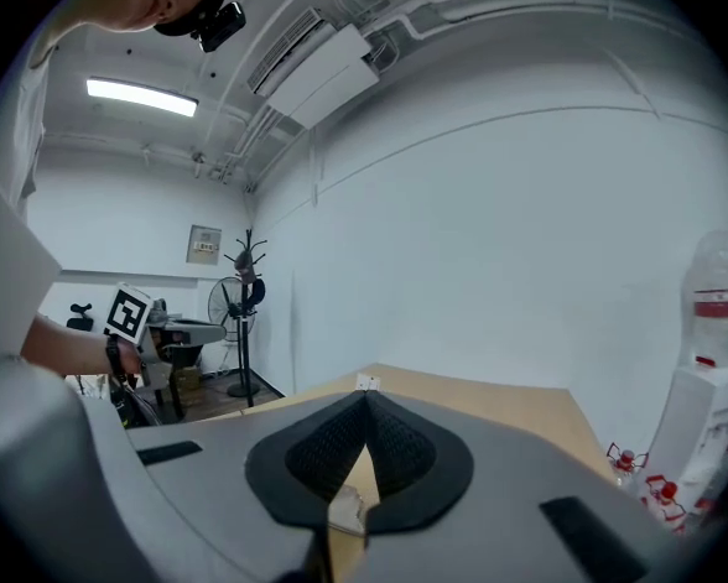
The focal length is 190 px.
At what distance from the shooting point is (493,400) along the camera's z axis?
0.558 m

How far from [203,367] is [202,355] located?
171 millimetres

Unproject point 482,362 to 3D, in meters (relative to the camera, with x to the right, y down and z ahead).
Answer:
(0.547, 0.324, 0.748)

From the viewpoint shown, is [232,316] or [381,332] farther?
[232,316]

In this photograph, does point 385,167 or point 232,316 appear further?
point 232,316

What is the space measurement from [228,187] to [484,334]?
12.655ft

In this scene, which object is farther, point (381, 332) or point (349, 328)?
point (349, 328)

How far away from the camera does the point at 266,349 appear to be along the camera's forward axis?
86.07 inches

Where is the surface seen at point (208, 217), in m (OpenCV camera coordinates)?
(-2.408, -1.171, 2.326)

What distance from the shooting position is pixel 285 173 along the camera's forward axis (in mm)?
2172

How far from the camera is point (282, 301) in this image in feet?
6.328

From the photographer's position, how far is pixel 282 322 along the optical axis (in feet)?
6.263

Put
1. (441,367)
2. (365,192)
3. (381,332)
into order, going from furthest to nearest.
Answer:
(365,192) > (381,332) > (441,367)

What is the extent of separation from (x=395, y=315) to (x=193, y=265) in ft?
9.614

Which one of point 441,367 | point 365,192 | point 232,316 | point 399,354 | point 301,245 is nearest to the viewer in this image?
point 441,367

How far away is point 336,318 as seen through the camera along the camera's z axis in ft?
4.511

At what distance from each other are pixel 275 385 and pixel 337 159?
101.23 inches

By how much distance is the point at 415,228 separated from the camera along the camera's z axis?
1.010m

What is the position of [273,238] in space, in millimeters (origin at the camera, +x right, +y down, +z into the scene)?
(-1146, -677, 2196)

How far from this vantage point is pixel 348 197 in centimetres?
137.2

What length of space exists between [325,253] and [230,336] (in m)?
1.840

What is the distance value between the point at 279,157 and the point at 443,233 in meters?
2.495

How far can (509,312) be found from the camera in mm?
695
